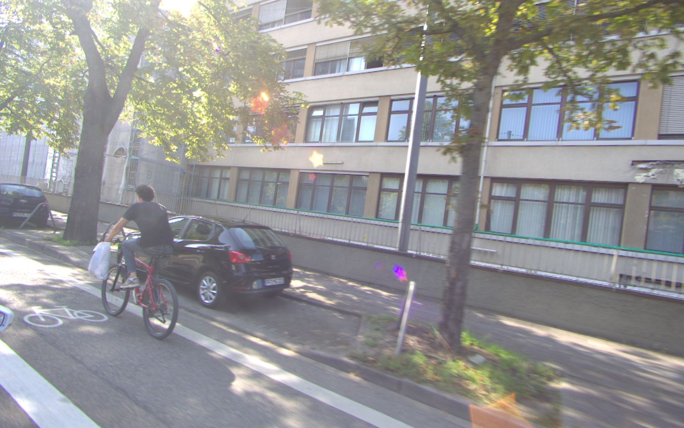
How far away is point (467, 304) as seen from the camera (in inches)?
316

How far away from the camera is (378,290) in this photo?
8.72 metres

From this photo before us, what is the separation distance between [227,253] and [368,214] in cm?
1463

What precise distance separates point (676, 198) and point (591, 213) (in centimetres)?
271

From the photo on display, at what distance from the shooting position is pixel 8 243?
30.4 ft

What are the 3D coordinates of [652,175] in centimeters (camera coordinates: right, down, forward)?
(1187, -179, 1351)

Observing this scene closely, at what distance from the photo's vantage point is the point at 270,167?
2395 centimetres

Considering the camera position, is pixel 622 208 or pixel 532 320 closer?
pixel 532 320

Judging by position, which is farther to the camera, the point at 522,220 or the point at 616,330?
the point at 522,220

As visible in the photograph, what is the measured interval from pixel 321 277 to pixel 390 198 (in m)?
11.0

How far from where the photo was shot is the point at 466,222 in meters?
4.43

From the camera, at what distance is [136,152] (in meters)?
27.1

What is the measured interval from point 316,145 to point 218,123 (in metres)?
9.55

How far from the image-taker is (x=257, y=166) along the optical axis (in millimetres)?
24662

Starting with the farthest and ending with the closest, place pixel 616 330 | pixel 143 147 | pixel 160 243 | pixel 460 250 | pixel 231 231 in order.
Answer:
pixel 143 147, pixel 616 330, pixel 231 231, pixel 460 250, pixel 160 243

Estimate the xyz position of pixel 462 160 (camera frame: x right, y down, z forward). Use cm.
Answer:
(152, -77, 448)

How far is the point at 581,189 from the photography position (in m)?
15.1

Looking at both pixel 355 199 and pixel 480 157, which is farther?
pixel 355 199

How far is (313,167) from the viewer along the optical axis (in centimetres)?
2205

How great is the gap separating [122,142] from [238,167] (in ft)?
27.9

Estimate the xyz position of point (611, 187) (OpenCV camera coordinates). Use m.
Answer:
(10.92, -1.44, 14.35)

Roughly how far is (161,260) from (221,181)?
24631mm

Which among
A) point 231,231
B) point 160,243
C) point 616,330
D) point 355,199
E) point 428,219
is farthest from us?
point 355,199
